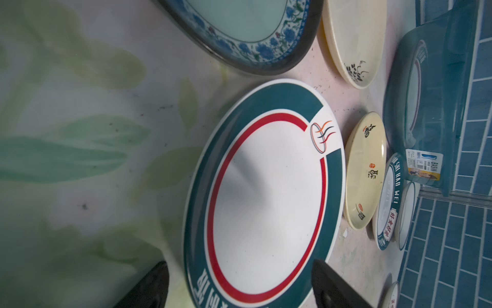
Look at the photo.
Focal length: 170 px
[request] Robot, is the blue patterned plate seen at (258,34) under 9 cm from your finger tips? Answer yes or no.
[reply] no
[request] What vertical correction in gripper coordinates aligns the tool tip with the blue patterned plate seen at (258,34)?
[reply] 10.9 cm up
